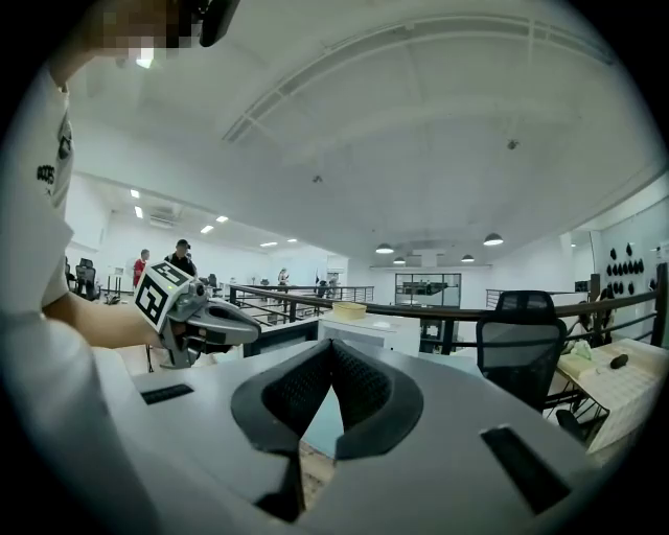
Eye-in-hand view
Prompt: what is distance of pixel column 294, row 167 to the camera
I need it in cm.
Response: 283.3 centimeters

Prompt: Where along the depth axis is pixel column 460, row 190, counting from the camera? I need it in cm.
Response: 285.0 centimeters

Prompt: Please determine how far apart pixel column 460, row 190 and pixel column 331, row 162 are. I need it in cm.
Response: 293.2 centimeters

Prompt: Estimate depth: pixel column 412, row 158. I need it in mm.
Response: 2428 millimeters

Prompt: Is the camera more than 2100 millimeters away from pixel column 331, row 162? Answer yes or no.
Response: yes

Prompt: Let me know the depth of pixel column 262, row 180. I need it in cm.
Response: 269.8 centimeters

